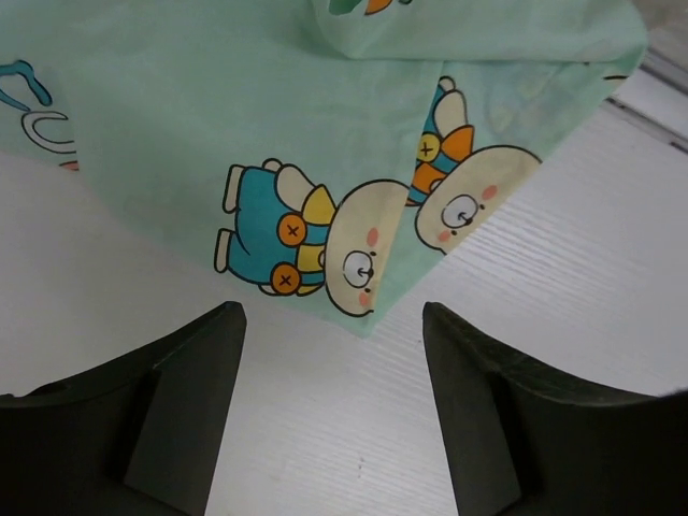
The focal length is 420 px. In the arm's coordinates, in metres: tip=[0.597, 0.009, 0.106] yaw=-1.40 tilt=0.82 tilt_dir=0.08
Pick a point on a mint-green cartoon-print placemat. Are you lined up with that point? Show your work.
Mint-green cartoon-print placemat: pixel (216, 97)
Where the gripper would land, going straight down: (323, 284)
Gap right in the picture ≈ -0.052 m
Gap up in the picture ≈ 0.095 m
Picture right, in the arm's axes = (cos(yaw), sin(yaw)) = (cos(-1.40), sin(-1.40)) = (0.170, -0.985)
Picture up, in the arm's axes = (-sin(yaw), cos(yaw)) = (0.985, 0.170)
Move = gap right × picture right + gap up × picture up = -0.052 × (0.170, -0.985) + 0.095 × (0.985, 0.170) = (0.085, 0.067) m
Goal = tip + move = (0.597, 0.009) + (0.085, 0.067) = (0.682, 0.076) m
Distance to move = √(0.085² + 0.067²) = 0.108 m
Lined up (within 0.02 m)? 0.108 ≥ 0.02, so no
